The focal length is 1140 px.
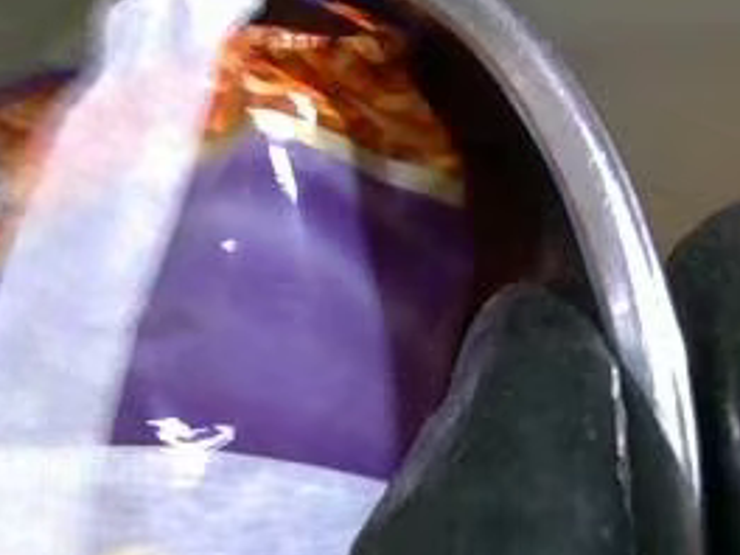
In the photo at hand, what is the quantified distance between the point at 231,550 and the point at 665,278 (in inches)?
1.93

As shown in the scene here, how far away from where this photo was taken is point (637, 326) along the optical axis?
0.078 metres

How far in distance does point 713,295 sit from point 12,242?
83 millimetres

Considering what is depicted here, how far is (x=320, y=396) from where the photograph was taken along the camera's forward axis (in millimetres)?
113

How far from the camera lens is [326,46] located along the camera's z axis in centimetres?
12.7

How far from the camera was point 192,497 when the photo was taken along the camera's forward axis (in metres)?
0.110

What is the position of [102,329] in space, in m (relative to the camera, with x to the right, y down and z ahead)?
(-0.027, 0.005, 0.119)

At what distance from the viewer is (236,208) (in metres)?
0.120

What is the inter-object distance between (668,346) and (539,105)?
32 mm

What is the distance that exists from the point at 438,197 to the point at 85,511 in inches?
1.83

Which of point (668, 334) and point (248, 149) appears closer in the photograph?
point (668, 334)

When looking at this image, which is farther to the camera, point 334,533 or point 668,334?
point 334,533

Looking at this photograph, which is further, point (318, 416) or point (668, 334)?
point (318, 416)

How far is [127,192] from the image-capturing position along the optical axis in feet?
0.409

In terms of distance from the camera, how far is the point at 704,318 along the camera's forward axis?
78 millimetres

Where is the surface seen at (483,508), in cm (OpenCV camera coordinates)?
(0.6, 1.3, 6.4)

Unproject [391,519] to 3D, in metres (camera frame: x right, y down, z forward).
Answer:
(0.001, 0.014, 0.069)

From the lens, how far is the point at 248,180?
12.1 centimetres

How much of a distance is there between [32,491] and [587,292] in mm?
61

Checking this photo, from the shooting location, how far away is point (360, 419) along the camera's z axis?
112mm

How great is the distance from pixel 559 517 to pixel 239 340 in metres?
0.059
